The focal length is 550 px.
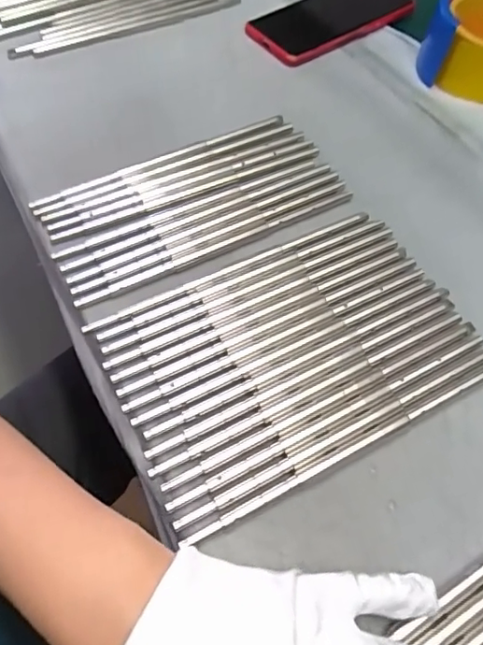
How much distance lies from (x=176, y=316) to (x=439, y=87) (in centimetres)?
32.2

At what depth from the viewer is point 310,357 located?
1.109 ft

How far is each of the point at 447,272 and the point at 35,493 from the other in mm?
285

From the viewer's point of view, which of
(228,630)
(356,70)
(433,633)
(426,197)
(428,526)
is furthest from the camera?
(356,70)

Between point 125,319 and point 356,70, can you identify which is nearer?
point 125,319

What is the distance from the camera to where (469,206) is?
401 millimetres

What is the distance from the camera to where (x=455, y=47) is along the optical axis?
0.446 metres

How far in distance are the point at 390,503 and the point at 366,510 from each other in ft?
0.044

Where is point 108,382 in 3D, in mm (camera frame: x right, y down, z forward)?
(-80, 36, 335)

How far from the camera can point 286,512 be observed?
0.983 feet

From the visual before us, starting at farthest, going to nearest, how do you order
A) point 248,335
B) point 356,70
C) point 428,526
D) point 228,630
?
point 356,70 > point 248,335 > point 428,526 > point 228,630

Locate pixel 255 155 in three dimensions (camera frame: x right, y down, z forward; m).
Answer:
(0.011, -0.132, 0.428)

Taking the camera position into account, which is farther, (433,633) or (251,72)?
(251,72)

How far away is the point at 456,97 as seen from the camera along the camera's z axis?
47.3cm

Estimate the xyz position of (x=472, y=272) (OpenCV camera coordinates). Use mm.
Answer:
(159, -34, 375)

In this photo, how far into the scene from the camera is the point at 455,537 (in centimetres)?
29.0

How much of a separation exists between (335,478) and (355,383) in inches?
2.21

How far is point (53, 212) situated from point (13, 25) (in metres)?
0.243

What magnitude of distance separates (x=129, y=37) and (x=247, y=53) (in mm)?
114

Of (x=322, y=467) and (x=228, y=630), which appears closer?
(x=228, y=630)

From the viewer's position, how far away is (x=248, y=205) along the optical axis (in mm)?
405

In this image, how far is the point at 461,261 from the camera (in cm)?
37.9

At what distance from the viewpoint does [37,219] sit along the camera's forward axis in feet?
1.307
